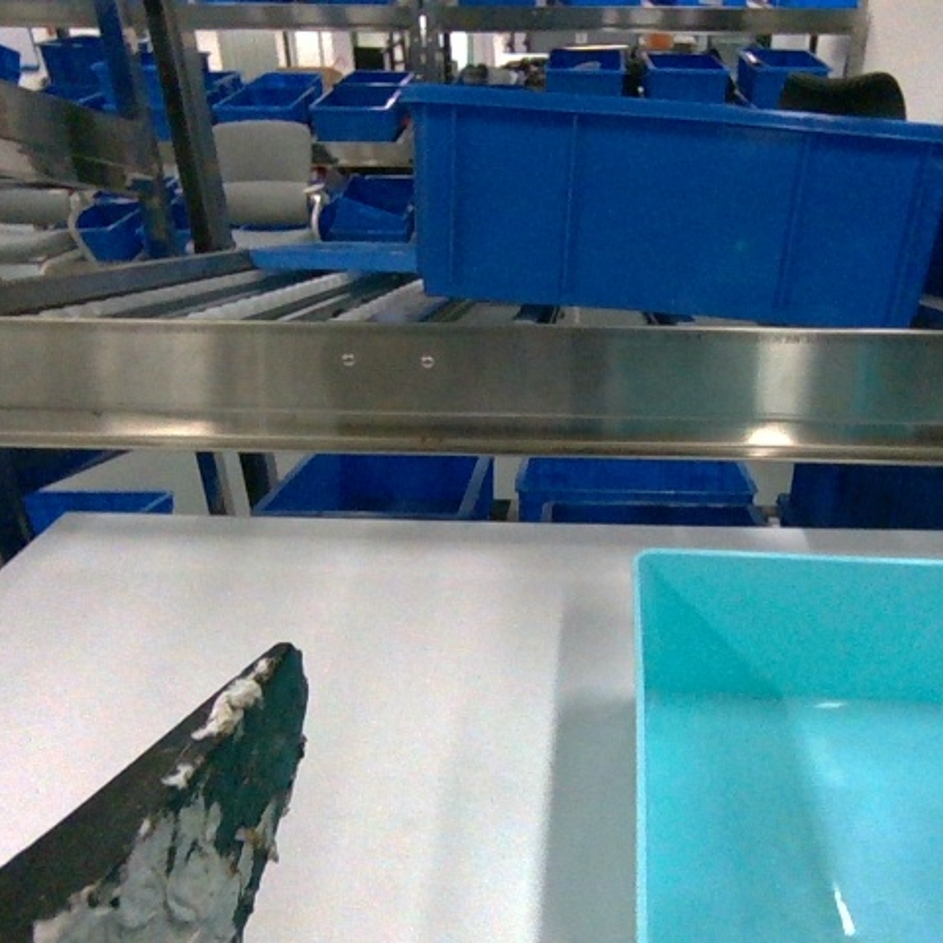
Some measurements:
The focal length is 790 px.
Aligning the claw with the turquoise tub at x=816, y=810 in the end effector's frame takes 4.8 inches right and 11.1 inches down.
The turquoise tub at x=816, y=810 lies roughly 14.3 inches from the fingertips.
